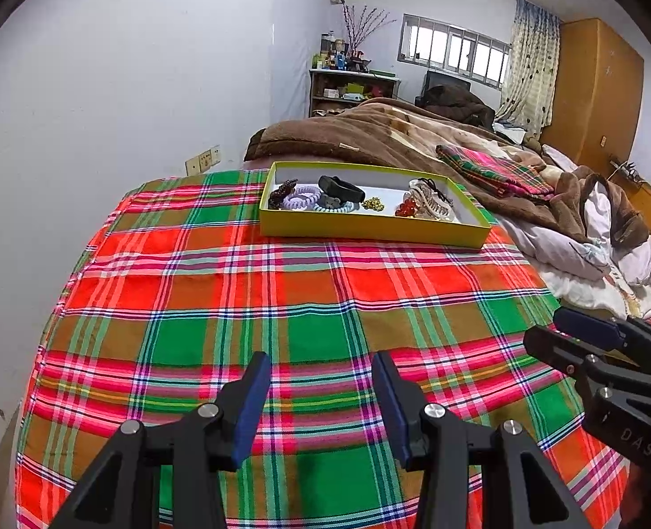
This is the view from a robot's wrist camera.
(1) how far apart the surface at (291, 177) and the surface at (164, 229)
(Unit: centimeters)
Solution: 19.7 cm
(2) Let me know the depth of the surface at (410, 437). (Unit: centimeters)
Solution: 6.7 cm
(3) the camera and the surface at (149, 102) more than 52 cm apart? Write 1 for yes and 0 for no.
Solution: 1
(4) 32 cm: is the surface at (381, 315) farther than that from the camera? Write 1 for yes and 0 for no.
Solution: 0
